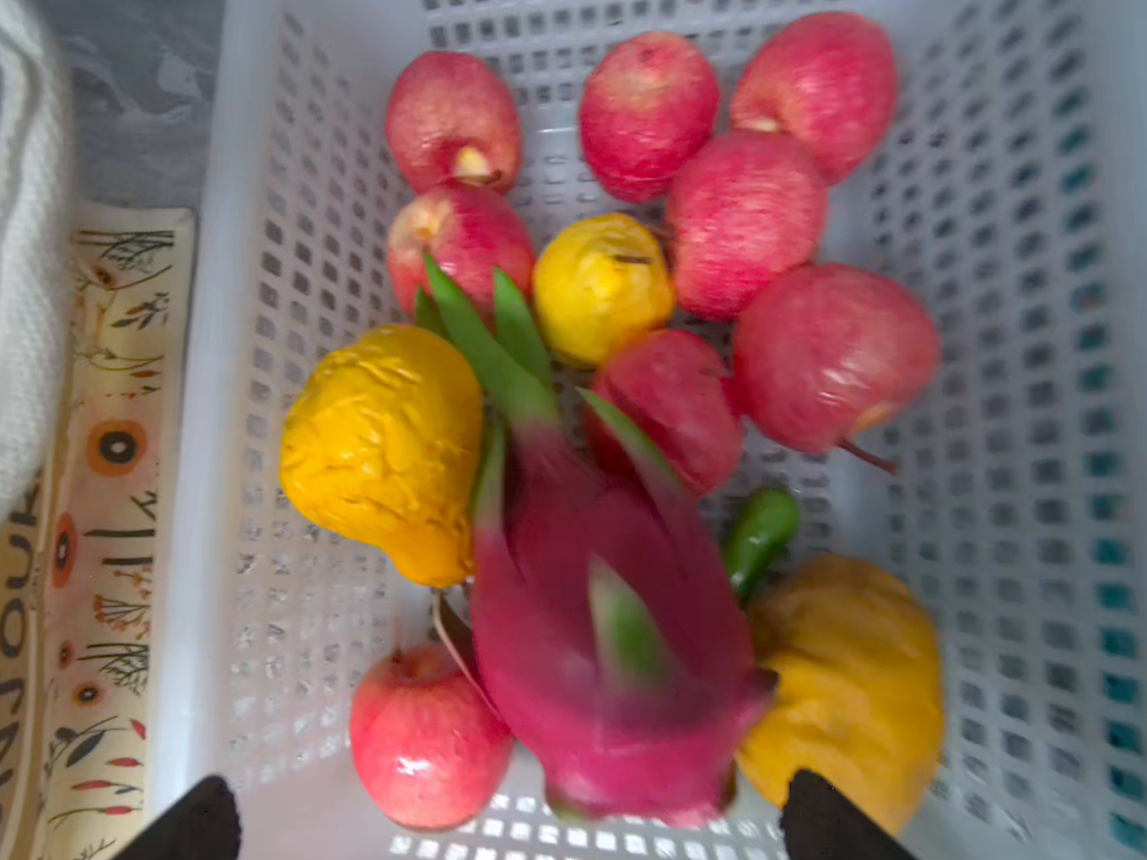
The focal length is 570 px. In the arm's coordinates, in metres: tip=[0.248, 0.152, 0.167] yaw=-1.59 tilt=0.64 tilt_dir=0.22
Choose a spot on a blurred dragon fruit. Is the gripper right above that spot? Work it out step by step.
Blurred dragon fruit: at (605, 642)
Going straight down, the gripper lands at: (547, 714)
Offset right in the image ≈ 0.017 m
Offset up in the image ≈ 0.021 m
Image right, in the arm's axes = (cos(yaw), sin(yaw)) = (cos(-1.59), sin(-1.59)) = (-0.019, -1.000)
Image up, in the arm's axes = (-sin(yaw), cos(yaw)) = (1.000, -0.019)
Move = offset right * image right + offset up * image up = 0.017 * (-0.019, -1.000) + 0.021 * (1.000, -0.019) = (0.021, -0.017) m
New position = tip + move = (0.248, 0.152) + (0.021, -0.017) = (0.269, 0.135) m
Length of the move = sqrt(0.021^2 + (-0.017)^2) = 0.027 m
Lined up (within 0.02 m)? 0.027 >= 0.02, so no
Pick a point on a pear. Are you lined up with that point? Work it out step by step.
Pear: at (382, 450)
Going straight down, the gripper lands at: (547, 714)
Offset right in the image ≈ -0.042 m
Offset up in the image ≈ 0.068 m
Image right, in the arm's axes = (cos(yaw), sin(yaw)) = (cos(-1.59), sin(-1.59)) = (-0.019, -1.000)
Image up, in the arm's axes = (-sin(yaw), cos(yaw)) = (1.000, -0.019)
Move = offset right * image right + offset up * image up = -0.042 * (-0.019, -1.000) + 0.068 * (1.000, -0.019) = (0.069, 0.041) m
New position = tip + move = (0.248, 0.152) + (0.069, 0.041) = (0.317, 0.193) m
Length of the move = sqrt(0.069^2 + 0.041^2) = 0.080 m
Lined up (within 0.02 m)? 0.080 >= 0.02, so no
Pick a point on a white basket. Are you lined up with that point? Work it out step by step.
White basket: at (1044, 433)
Going straight down, the gripper lands at: (547, 714)
Offset right in the image ≈ 0.141 m
Offset up in the image ≈ 0.073 m
Image right, in the arm's axes = (cos(yaw), sin(yaw)) = (cos(-1.59), sin(-1.59)) = (-0.019, -1.000)
Image up, in the arm's axes = (-sin(yaw), cos(yaw)) = (1.000, -0.019)
Move = offset right * image right + offset up * image up = 0.141 * (-0.019, -1.000) + 0.073 * (1.000, -0.019) = (0.070, -0.142) m
New position = tip + move = (0.248, 0.152) + (0.070, -0.142) = (0.318, 0.010) m
Length of the move = sqrt(0.070^2 + (-0.142)^2) = 0.158 m
Lined up (within 0.02 m)? 0.158 >= 0.02, so no
